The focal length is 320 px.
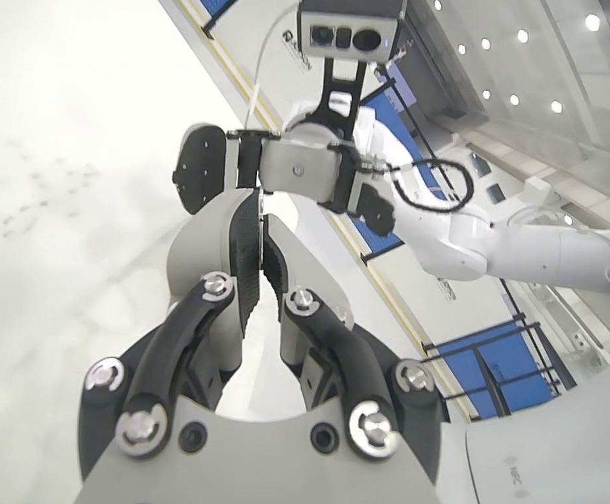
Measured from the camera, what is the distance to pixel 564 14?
3.873 metres

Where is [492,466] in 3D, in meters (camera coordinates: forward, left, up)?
(0.343, -0.188, -0.215)

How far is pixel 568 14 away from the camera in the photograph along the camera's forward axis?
380.8 cm

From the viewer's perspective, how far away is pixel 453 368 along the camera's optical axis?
13.406 ft

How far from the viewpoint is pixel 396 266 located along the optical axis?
384.0 centimetres

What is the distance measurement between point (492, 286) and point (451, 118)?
398.8 cm

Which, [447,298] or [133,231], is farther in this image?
[447,298]

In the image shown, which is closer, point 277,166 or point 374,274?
point 277,166

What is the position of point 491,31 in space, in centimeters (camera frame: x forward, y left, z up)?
(496.5, -305.6, 356.3)

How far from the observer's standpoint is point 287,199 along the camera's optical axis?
2.337 feet

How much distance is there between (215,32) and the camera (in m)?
2.667

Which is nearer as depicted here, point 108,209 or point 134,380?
point 134,380

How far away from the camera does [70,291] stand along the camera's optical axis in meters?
0.208

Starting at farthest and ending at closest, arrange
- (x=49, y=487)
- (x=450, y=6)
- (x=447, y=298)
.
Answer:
(x=450, y=6) > (x=447, y=298) > (x=49, y=487)

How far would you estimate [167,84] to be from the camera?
43.5cm

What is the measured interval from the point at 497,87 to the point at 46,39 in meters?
7.104

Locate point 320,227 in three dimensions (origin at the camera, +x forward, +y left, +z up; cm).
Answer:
(320.1, -15.3, 25.0)

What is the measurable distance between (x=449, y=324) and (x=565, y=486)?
13.428 feet

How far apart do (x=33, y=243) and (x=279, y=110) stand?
121.29 inches

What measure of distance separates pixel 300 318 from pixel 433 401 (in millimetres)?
35

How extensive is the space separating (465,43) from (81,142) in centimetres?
714.0

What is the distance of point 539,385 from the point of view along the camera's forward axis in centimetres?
313.7

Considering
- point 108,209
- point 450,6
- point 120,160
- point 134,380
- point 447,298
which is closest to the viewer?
point 134,380
